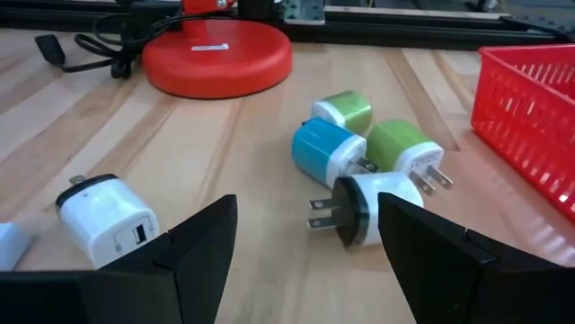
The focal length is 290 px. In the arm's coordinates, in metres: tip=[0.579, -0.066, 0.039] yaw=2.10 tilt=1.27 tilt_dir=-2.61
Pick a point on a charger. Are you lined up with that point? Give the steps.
Charger: at (106, 216)
Spot straight below the gripper: (309, 272)
Offset right in the picture ≈ -0.085 m
Offset up in the picture ≈ 0.006 m
Picture right, in the arm's axes = (cos(yaw), sin(yaw)) = (cos(2.10), sin(2.10)) = (-0.505, 0.863)
Picture up, in the arm's axes = (-sin(yaw), cos(yaw)) = (-0.863, -0.505)
Move = offset right × picture right + offset up × picture up = -0.085 × (-0.505, 0.863) + 0.006 × (-0.863, -0.505) = (0.038, -0.076) m
New position = tip + move = (0.579, -0.066) + (0.038, -0.076) = (0.617, -0.142) m
Length of the move = √(0.038² + (-0.076)²) = 0.085 m
Lined up (within 0.02 m)? 0.085 ≥ 0.02, so no
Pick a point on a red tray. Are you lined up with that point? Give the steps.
Red tray: at (524, 109)
Spot straight below the gripper: (309, 272)
Offset right in the picture ≈ 0.132 m
Offset up in the picture ≈ 0.081 m
Picture right, in the arm's axes = (cos(yaw), sin(yaw)) = (cos(2.10), sin(2.10)) = (-0.505, 0.863)
Picture up, in the arm's axes = (-sin(yaw), cos(yaw)) = (-0.863, -0.505)
Move = offset right × picture right + offset up × picture up = 0.132 × (-0.505, 0.863) + 0.081 × (-0.863, -0.505) = (-0.137, 0.073) m
New position = tip + move = (0.579, -0.066) + (-0.137, 0.073) = (0.442, 0.007) m
Length of the move = √((-0.137)² + 0.073²) = 0.155 m
Lined up (within 0.02 m)? 0.155 ≥ 0.02, so no
